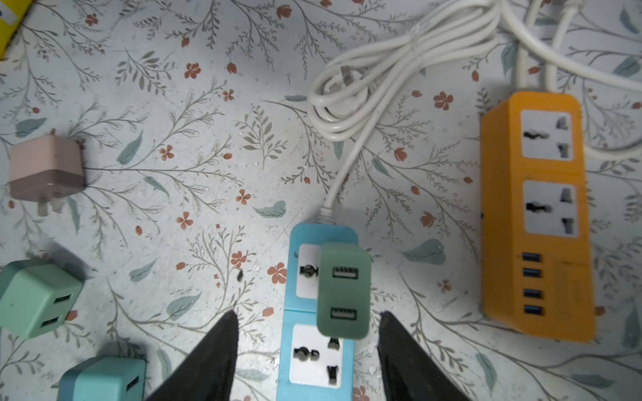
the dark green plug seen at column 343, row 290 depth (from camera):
11 cm.
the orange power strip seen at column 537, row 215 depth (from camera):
15 cm.
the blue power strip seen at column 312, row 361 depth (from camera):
15 cm.
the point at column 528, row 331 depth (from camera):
14 cm.
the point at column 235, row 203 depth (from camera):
20 cm.
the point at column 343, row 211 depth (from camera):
19 cm.
